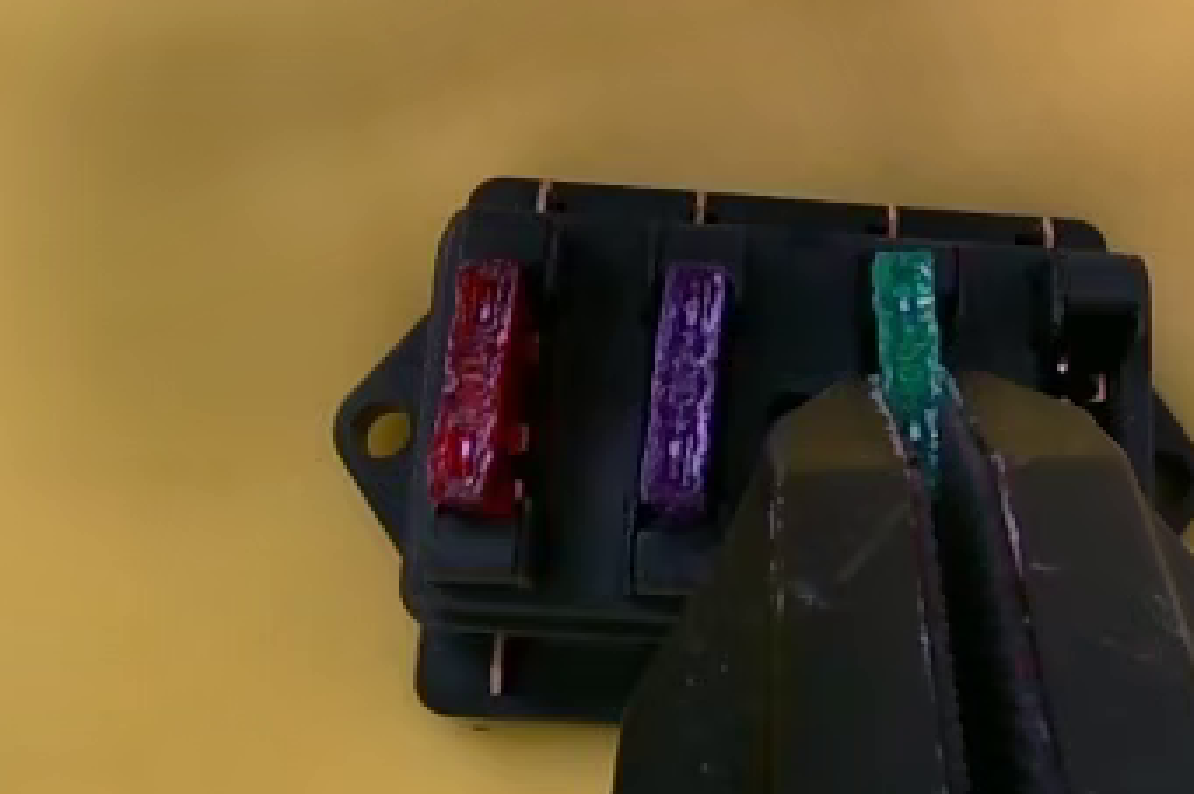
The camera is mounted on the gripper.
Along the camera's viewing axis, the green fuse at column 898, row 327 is 107 mm out.
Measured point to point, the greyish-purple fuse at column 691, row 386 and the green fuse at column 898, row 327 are 20 mm apart.
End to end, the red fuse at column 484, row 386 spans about 22 mm.
